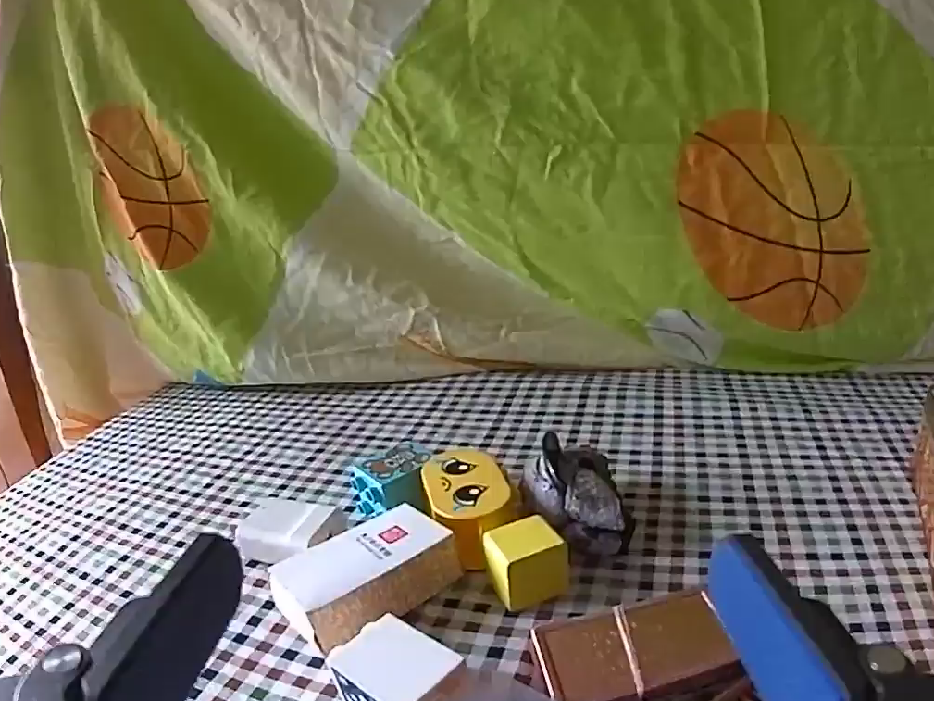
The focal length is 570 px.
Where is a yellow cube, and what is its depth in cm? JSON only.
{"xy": [523, 553], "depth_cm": 22.5}
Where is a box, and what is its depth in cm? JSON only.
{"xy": [399, 557], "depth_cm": 23.3}
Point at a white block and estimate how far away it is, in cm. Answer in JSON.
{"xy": [394, 669], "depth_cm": 16.9}
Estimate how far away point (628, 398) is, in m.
0.41
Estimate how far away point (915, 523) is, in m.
0.23
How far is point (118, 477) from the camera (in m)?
0.37
